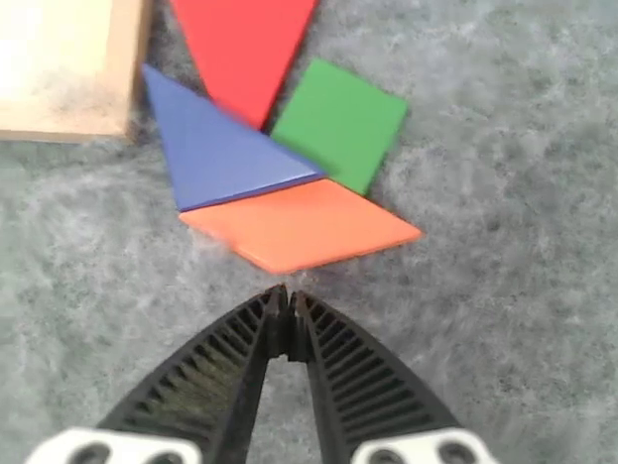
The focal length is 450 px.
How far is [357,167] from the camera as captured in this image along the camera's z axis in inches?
5.57

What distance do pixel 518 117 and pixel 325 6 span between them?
77 millimetres

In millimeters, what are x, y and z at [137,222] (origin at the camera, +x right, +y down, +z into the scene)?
(-54, -3, 143)

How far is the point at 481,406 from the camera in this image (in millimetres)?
138

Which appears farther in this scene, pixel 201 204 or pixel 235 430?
pixel 201 204

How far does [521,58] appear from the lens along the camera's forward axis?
6.08 inches

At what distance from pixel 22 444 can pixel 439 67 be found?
0.581 ft

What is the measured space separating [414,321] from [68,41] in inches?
5.76

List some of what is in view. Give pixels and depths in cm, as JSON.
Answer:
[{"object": "purple-blue triangle", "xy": [215, 152], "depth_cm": 13.5}, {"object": "green square", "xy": [341, 122], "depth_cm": 14.4}, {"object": "red triangle", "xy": [245, 43], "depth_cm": 14.9}]

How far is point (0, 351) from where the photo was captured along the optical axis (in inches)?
5.39

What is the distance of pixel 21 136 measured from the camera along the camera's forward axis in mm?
146

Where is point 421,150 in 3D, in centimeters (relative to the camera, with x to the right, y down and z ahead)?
(3.8, -2.8, 14.9)

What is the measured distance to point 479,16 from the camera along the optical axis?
0.157 meters

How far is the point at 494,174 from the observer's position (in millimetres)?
148

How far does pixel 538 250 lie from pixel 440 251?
3.2cm

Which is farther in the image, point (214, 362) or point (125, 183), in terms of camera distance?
point (125, 183)

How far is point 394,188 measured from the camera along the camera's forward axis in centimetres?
14.7
